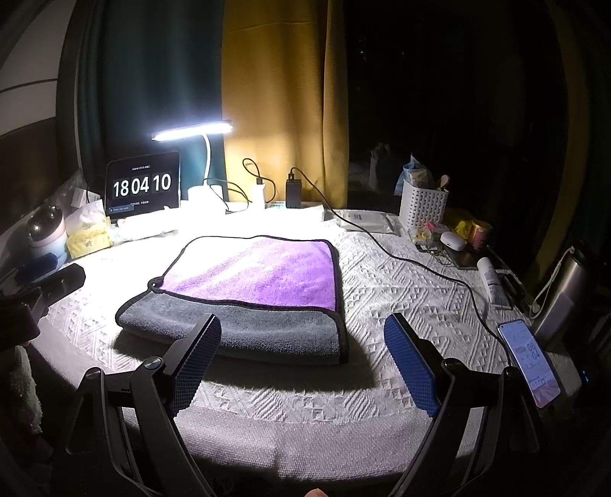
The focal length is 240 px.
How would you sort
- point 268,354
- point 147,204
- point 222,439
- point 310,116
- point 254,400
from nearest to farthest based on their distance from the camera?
point 222,439, point 254,400, point 268,354, point 310,116, point 147,204

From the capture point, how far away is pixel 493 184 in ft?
1.760

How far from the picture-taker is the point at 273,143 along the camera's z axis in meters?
0.548

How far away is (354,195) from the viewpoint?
636 millimetres

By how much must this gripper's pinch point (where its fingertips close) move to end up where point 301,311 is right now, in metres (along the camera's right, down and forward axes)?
(-0.002, 0.045, 0.176)

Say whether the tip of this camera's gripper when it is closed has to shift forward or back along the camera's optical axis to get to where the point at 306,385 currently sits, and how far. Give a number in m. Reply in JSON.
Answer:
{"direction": "forward", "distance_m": 0.092}

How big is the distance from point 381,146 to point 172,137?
1.639ft

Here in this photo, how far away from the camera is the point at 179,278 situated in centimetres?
35.7

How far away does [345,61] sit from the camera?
415mm

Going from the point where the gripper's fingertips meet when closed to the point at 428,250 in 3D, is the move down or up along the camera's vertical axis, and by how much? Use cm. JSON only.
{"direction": "up", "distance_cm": 3.4}

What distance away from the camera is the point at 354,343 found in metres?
0.270

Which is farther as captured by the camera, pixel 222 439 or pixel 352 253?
pixel 352 253

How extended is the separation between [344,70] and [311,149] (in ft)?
0.727

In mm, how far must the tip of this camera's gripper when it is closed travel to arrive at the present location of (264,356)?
135

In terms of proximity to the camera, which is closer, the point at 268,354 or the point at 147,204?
the point at 268,354

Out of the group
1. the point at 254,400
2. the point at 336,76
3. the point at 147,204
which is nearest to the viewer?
the point at 254,400

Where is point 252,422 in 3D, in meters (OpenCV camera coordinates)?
(-0.048, 0.167, 0.179)

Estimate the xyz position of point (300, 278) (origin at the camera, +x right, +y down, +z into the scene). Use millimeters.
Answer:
(-3, 46, 378)

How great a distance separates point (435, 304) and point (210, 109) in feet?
2.191

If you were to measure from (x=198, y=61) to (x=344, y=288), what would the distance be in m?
0.650

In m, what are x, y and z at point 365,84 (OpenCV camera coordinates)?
(0.161, -0.421, 0.477)

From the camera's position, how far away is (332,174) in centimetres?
58.5

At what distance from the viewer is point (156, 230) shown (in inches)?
18.25

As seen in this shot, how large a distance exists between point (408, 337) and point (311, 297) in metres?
0.255

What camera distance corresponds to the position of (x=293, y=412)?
0.192 metres

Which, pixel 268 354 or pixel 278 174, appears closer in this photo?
pixel 268 354

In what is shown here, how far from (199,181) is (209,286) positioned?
0.390 meters
